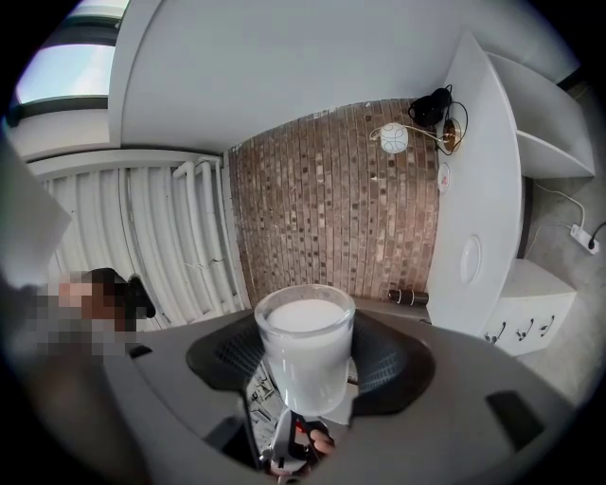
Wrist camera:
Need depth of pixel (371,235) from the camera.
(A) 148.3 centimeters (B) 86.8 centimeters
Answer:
B
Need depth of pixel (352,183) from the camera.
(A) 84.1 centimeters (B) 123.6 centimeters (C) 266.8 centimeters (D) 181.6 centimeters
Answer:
A
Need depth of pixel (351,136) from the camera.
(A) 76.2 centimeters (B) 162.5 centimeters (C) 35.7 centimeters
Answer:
A
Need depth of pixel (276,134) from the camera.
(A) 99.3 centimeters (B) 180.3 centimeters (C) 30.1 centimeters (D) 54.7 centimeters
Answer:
A
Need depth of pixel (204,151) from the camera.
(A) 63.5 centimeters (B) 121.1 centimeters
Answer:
B
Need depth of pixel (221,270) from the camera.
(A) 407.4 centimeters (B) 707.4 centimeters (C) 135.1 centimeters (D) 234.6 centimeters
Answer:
C
